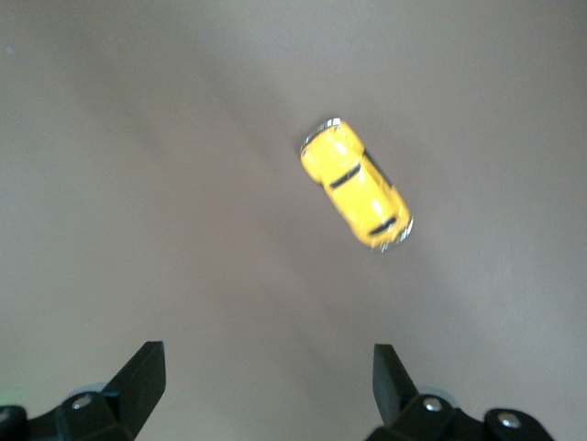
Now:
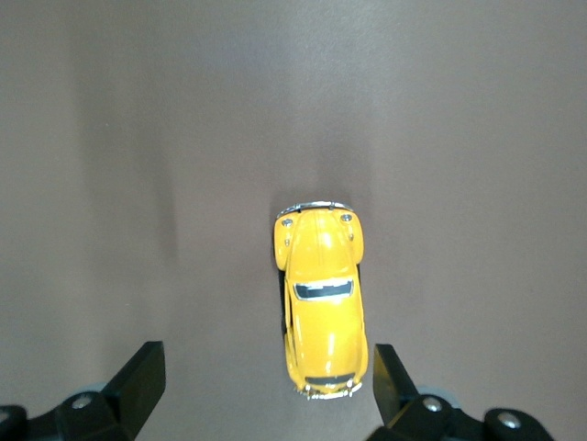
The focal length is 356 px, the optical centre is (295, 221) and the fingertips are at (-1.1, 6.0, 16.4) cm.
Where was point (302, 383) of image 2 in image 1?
[371, 241]
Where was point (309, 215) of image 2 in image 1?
[315, 140]
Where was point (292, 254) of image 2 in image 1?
[318, 168]
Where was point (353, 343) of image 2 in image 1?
[386, 197]
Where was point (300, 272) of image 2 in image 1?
[327, 175]
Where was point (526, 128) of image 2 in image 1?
out of view
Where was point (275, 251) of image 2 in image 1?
[309, 173]
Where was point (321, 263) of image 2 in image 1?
[336, 162]
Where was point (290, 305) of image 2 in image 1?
[333, 199]
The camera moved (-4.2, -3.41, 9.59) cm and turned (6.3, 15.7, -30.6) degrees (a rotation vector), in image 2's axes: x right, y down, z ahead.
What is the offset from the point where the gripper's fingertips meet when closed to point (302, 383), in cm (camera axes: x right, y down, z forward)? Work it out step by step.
Same point in image 1: (371, 241)
Lens distortion: small
Corrected for the turn = (371, 241) rotated by (-6.3, -15.7, 30.6) degrees = (246, 289)
Shift in y = 289 − 383 = -94 px
Pixels from centre = 289 − 221 = 68 px
Depth = (focal length × move down − pixels from centre × move ahead) ÷ shift = (356 × (-3.41) − 68 × 9.59) ÷ (-94) = (-1213.96 − 652.12) ÷ (-94) = -1866.08 ÷ (-94) = 19.9 cm
Right of the camera = (x − centre x) × depth ÷ focal length = (302 − 295) × 19.9 ÷ 356 = 0.4 cm
Down from the camera = (y − centre y) × depth ÷ focal length = (383 − 221) × 19.9 ÷ 356 = 9.1 cm
From the fingertips = (right, down, depth) − fingertips = (0.4, 9.1, 19.9) − (-1.1, 6.0, 16.4) = (1.5, 3.1, 3.5) cm
Would the fingertips close on that exact spot? no
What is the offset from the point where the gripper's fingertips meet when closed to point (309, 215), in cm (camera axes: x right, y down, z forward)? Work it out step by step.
Same point in image 1: (315, 140)
Lens distortion: small
Corrected for the turn = (315, 140) rotated by (-6.3, -15.7, 30.6) degrees = (250, 174)
Shift in x = 250 − 309 = -59 px
Pixels from centre = 250 − 295 = -45 px
Depth = (focal length × move right − pixels from centre × move ahead) ÷ shift = (356 × (-4.2) − (-45) × 9.59) ÷ (-59) = (-1495.2 − (-431.55)) ÷ (-59) = -1063.65 ÷ (-59) = 18.0 cm
Right of the camera = (x − centre x) × depth ÷ focal length = (309 − 295) × 18.0 ÷ 356 = 0.7 cm
Down from the camera = (y − centre y) × depth ÷ focal length = (215 − 221) × 18.0 ÷ 356 = -0.3 cm
From the fingertips = (right, down, depth) − fingertips = (0.7, -0.3, 18.0) − (-1.1, 6.0, 16.4) = (1.8, -6.3, 1.6) cm
Would the fingertips close on that exact spot? no
